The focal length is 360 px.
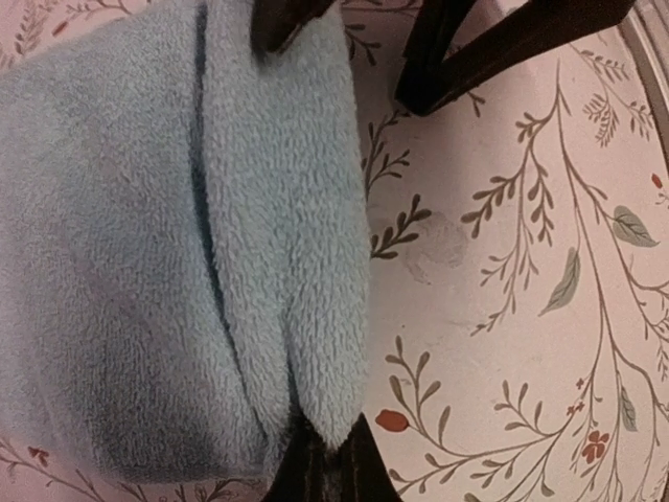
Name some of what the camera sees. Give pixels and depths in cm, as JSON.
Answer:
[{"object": "towel", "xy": [158, 263], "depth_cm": 9.9}]

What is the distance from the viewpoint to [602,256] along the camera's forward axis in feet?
0.366

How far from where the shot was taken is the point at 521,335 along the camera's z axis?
0.109 m

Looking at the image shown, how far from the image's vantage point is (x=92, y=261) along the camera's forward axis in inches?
3.92

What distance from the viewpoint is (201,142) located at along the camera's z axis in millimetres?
99

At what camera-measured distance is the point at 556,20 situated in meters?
0.069

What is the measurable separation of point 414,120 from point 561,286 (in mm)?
79

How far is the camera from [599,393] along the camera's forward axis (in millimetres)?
108

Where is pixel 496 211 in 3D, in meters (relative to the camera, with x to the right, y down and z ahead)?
(0.055, -0.011, 0.111)

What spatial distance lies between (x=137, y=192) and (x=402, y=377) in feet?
0.335

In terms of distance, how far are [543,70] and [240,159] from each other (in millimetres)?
123

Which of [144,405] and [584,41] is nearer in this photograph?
[144,405]

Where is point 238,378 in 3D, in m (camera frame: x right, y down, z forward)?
(-0.026, 0.037, 0.094)

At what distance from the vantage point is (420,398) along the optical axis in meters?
0.107

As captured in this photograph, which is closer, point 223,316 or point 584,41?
point 223,316

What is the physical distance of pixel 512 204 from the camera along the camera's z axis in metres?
0.112

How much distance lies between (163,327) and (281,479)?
59 millimetres
